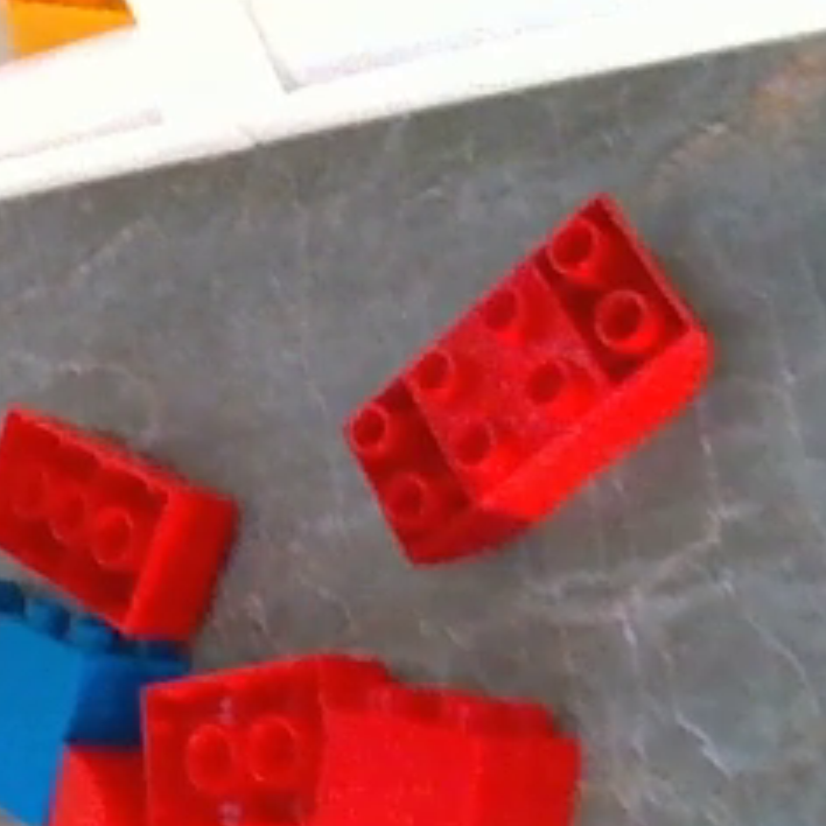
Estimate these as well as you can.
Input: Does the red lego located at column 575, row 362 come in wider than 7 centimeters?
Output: Nope.
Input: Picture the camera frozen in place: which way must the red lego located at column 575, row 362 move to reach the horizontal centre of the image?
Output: Left.
